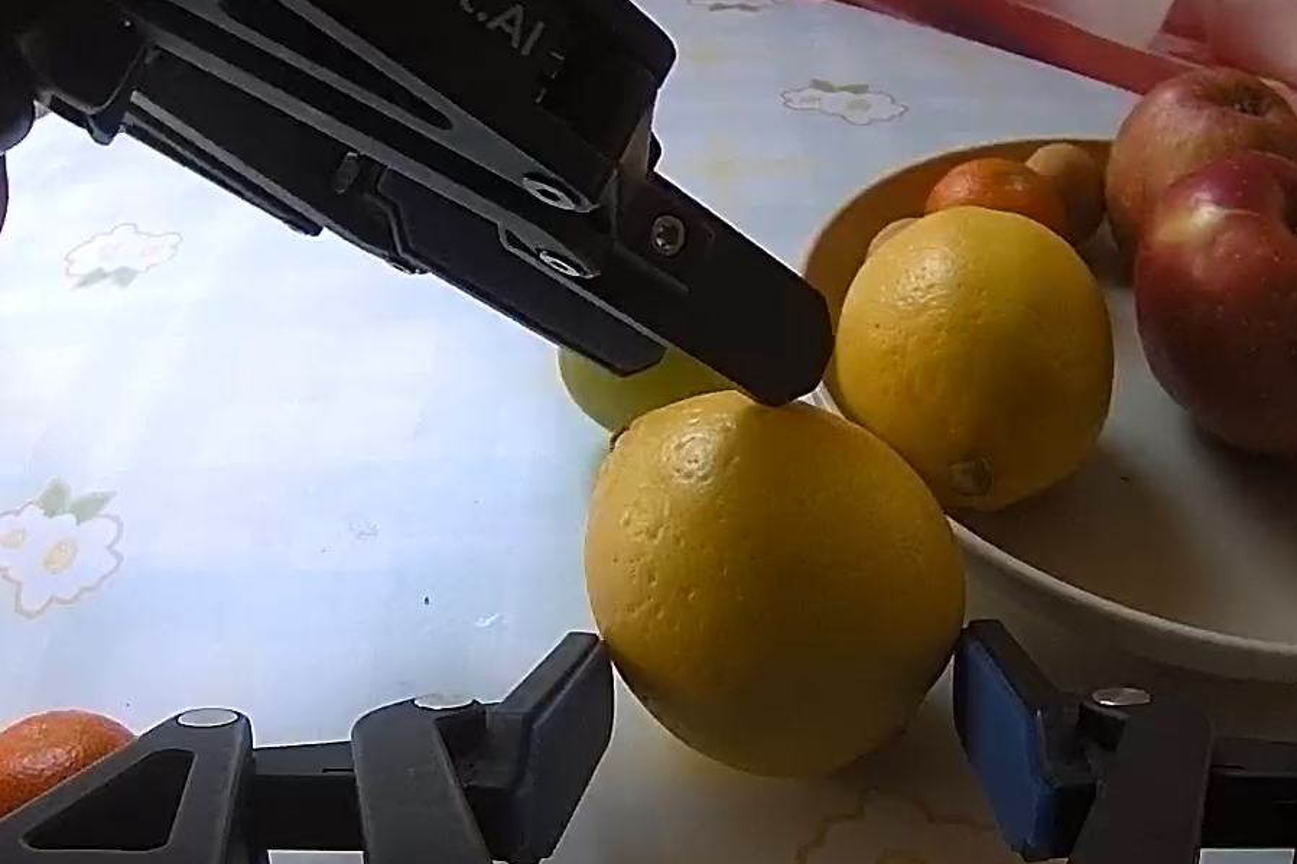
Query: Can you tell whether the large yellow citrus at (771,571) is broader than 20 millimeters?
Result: yes
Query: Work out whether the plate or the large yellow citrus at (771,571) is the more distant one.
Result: the plate
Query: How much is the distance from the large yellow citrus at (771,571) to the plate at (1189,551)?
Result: 119 millimeters
